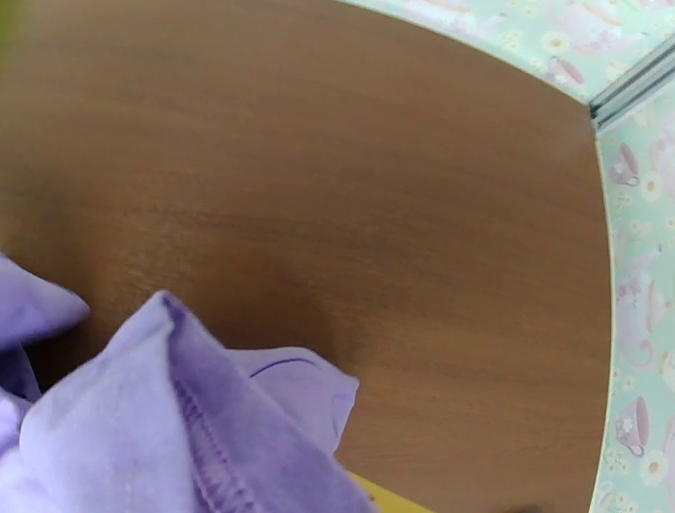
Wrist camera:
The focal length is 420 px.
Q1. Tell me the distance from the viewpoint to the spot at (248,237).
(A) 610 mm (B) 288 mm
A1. B

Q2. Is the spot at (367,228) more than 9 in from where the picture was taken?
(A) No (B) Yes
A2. B

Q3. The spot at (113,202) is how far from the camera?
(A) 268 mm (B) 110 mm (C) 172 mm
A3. A

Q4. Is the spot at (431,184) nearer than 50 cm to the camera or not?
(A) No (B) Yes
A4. B

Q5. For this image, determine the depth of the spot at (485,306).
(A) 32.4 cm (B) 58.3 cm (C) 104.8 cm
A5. A

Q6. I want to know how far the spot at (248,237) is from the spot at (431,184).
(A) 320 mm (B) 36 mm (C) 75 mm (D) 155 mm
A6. D

